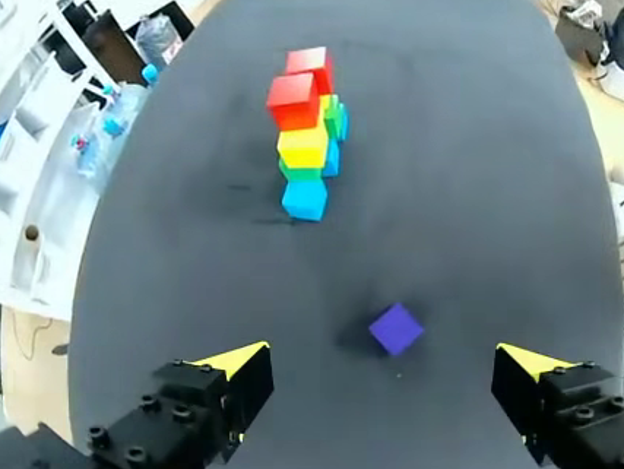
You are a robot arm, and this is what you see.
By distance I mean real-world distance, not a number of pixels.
The vector from the point at 583,29 to the point at 168,124 has a length of 2046 mm.
The depth of the point at 155,249 is 332 mm.
In this image, the depth of the point at 168,124 is roughly 402 mm.
Seen from the camera, the point at 398,376 lies at a depth of 228 mm.
The scene depth at the point at 583,29 is 929 mm.
Of the point at 243,40 and the point at 458,230, the more distant from the viewpoint is the point at 243,40.
Along the camera's viewing axis, the point at 582,142 is 247 mm out.
The point at 243,40 and the point at 398,376 are 529 mm apart.
